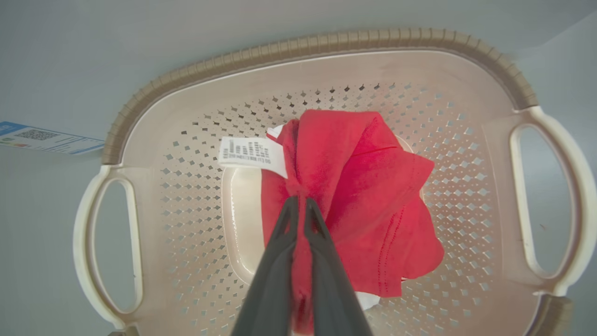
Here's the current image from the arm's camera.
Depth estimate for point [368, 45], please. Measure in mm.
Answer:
Around 147 millimetres.
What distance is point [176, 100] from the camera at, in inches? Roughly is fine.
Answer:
Around 6 inches.
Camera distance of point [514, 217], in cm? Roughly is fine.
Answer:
It's roughly 16 centimetres from the lens.
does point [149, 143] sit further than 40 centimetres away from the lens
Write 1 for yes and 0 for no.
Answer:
0
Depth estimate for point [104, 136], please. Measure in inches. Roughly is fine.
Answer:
Somewhere near 8 inches.
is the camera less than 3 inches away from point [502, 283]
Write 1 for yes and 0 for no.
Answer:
0
